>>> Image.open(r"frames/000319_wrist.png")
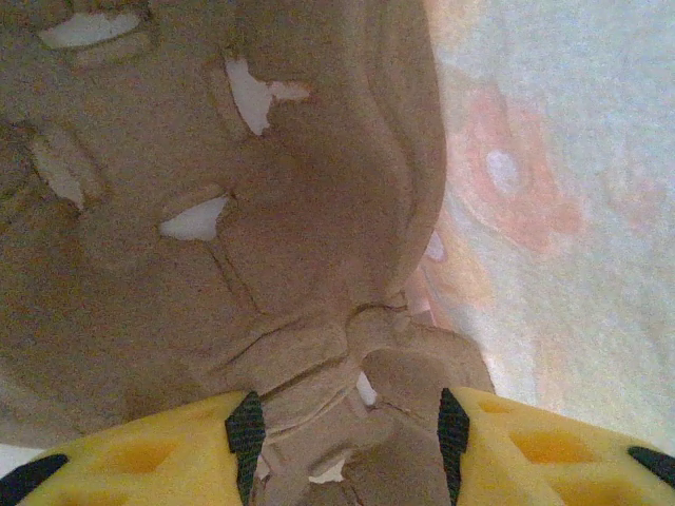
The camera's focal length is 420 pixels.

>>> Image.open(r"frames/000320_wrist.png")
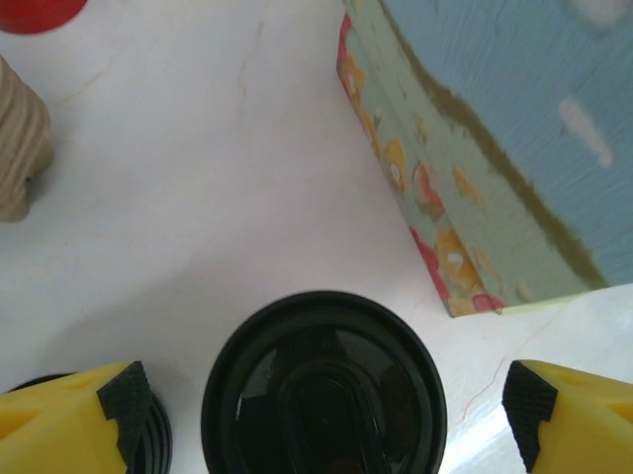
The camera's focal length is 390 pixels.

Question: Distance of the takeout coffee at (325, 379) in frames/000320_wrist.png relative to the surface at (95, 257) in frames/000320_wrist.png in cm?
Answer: Taking depth into account, the surface at (95, 257) in frames/000320_wrist.png and the takeout coffee at (325, 379) in frames/000320_wrist.png are 20.2 cm apart.

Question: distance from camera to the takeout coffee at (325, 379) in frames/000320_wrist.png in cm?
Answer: The takeout coffee at (325, 379) in frames/000320_wrist.png is at a depth of 13.4 cm.

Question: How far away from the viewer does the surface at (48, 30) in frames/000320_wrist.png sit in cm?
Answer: Measured from the camera, the surface at (48, 30) in frames/000320_wrist.png is 30.8 cm away.

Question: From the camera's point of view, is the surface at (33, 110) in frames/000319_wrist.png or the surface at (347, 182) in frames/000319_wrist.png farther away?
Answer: Out of the surface at (347, 182) in frames/000319_wrist.png and the surface at (33, 110) in frames/000319_wrist.png, the one further from the camera is the surface at (347, 182) in frames/000319_wrist.png.

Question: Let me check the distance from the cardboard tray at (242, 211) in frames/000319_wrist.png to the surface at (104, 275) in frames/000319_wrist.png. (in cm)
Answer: From the cardboard tray at (242, 211) in frames/000319_wrist.png to the surface at (104, 275) in frames/000319_wrist.png it is 4.1 cm.

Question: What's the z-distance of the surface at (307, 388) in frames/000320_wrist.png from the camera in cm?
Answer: The z-distance from the camera to the surface at (307, 388) in frames/000320_wrist.png is 13.3 cm.

